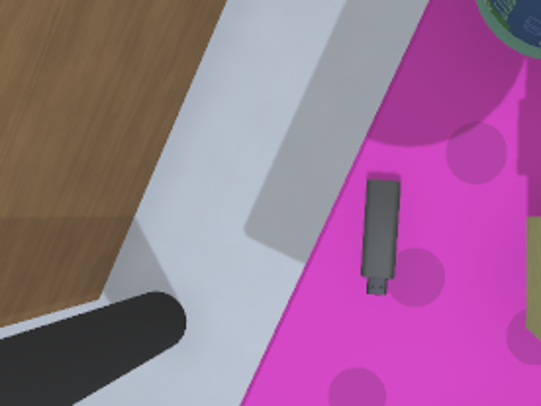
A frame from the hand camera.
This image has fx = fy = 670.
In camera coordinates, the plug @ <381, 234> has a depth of 26.2 cm.
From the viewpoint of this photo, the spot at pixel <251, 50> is 101.0 cm away.
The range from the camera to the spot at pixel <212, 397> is 101.6 cm.
